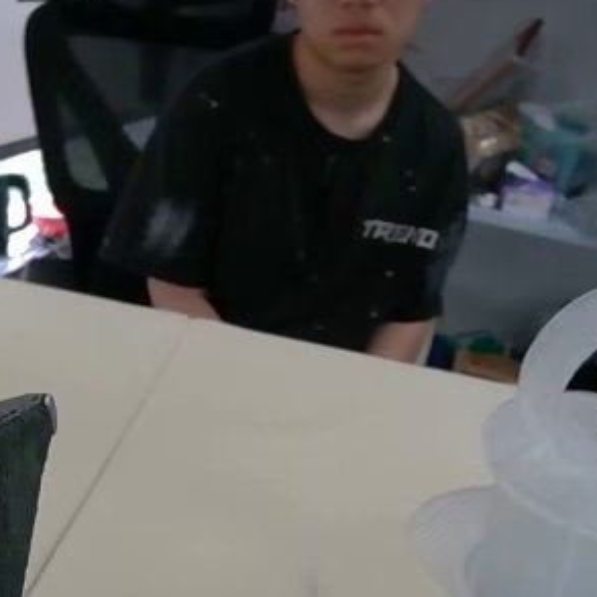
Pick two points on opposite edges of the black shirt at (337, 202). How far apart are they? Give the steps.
Actual span ≈ 43.1 cm
Opposite edges: (147, 147), (462, 238)
Span in the image = √((462 − 147)² + (238 − 147)²) = 328 px
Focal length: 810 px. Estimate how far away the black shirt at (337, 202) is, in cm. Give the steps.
Distance = focal length × actual span / span in the image = 810 × 43.1 / 328 = 106.4 cm
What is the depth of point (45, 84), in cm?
115.9
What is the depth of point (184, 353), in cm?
69.0
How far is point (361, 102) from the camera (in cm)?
94.9
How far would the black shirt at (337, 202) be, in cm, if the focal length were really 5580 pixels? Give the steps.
Distance = focal length × actual span / span in the image = 5580 × 43.1 / 328 = 733.2 cm
